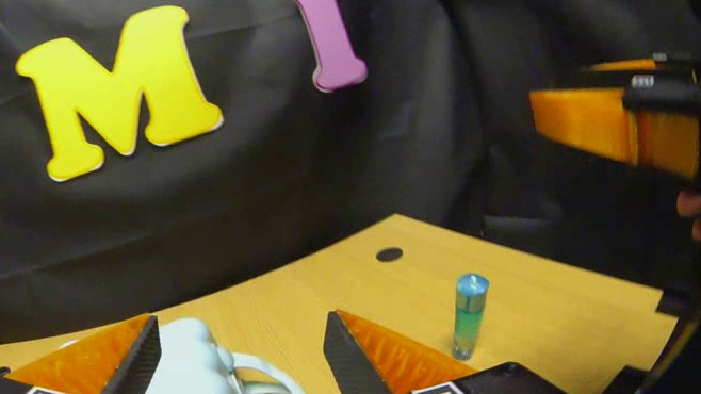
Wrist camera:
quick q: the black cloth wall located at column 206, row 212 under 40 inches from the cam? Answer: Yes
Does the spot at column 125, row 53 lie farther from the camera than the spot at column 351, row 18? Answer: No
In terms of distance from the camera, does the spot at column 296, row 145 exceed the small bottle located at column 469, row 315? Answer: Yes
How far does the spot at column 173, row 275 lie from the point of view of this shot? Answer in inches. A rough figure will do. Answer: 22
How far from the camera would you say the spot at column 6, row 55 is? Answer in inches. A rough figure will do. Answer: 12
